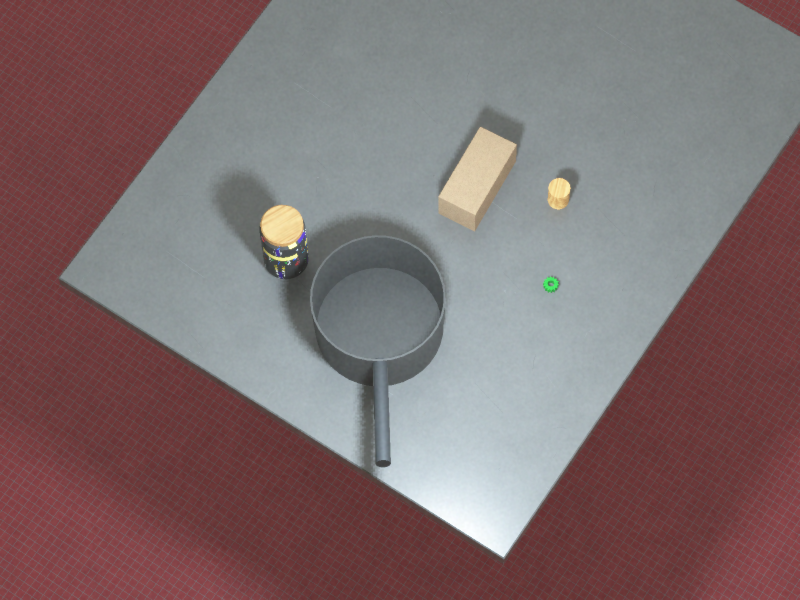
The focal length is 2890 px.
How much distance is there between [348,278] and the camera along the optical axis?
4391 mm

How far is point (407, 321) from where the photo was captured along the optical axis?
436.4 centimetres

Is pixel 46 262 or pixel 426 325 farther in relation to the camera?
pixel 46 262

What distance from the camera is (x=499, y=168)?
4391mm

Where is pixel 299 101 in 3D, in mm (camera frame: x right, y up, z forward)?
(-157, 309, 4509)

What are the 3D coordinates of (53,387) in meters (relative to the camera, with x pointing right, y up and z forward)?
(-0.615, -0.155, 5.130)

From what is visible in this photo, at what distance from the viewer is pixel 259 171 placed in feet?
14.648

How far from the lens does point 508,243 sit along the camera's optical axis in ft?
14.482

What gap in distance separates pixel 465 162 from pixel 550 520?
0.880 metres

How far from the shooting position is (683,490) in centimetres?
504.3

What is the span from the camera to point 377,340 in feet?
14.281

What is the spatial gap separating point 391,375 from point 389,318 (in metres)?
0.115

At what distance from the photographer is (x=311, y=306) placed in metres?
4.255

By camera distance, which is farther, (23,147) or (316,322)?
(23,147)

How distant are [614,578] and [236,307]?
0.983m

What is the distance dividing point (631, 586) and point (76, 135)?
1316mm
